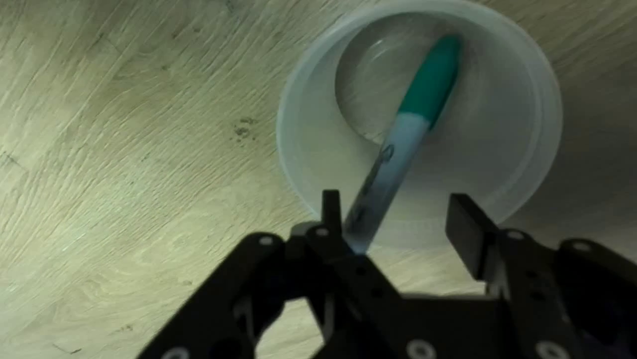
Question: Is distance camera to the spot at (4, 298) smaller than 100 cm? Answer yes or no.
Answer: Yes

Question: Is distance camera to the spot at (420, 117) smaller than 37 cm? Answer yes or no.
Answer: Yes

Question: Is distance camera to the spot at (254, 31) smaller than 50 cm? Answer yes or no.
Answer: Yes

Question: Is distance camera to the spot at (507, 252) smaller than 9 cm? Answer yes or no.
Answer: No

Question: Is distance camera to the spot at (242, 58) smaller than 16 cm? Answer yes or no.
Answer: No

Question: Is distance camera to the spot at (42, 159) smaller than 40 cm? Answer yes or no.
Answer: Yes

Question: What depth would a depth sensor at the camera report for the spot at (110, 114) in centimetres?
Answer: 26.1 cm

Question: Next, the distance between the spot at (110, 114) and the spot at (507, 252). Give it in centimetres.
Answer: 26.5 cm

